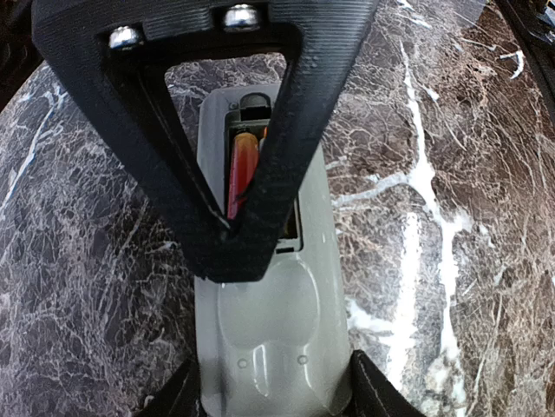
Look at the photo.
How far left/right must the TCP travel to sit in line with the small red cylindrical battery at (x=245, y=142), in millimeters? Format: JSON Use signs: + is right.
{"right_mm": -12}

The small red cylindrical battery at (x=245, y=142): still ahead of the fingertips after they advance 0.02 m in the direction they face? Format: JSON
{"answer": true}

